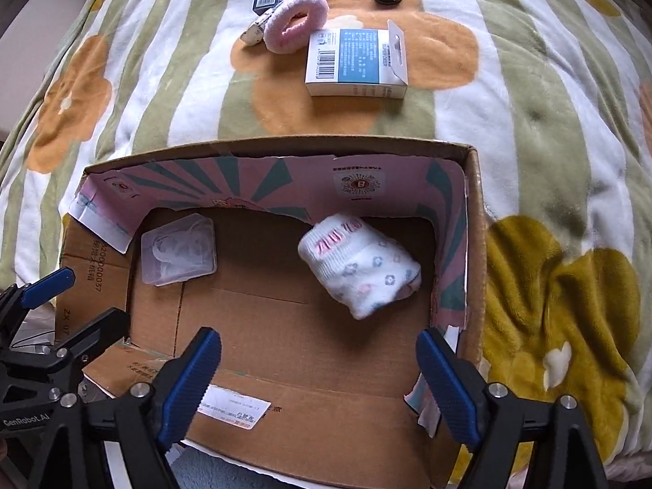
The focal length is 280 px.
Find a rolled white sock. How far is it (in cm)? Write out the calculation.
Pixel: (361, 265)
Edge pixels: (318, 223), (396, 300)
Size in pixels = sqrt((396 - 318)^2 + (300 - 223)^2) = 110 px
Real size ≈ 6.8 cm
Distance from the camera = focal length * real size / size in pixels = 280 * 6.8 / 110 = 17.3 cm
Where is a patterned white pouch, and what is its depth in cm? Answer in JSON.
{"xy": [255, 31], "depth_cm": 22.1}
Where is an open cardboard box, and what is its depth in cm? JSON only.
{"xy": [316, 443], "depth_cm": 12.3}
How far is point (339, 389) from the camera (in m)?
0.191
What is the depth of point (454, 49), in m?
0.183
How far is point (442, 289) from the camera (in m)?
0.152
